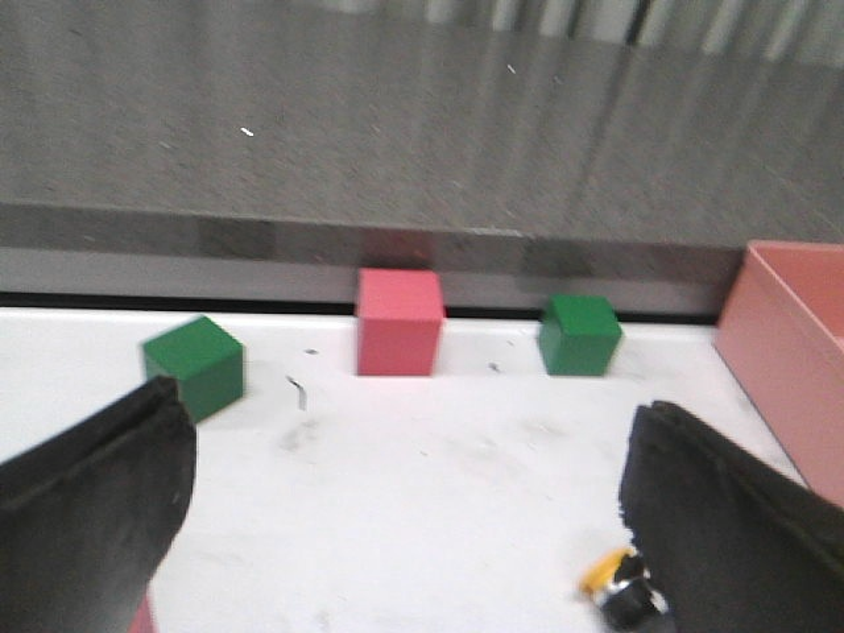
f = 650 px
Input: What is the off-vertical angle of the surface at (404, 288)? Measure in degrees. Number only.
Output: 90
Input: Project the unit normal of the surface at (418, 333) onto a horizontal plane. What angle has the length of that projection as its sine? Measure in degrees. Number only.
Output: 89
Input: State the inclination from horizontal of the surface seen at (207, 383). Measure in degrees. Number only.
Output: 90
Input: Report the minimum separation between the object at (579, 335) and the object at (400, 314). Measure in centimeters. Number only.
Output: 9.0
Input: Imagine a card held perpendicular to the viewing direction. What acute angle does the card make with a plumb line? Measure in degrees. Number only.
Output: 39
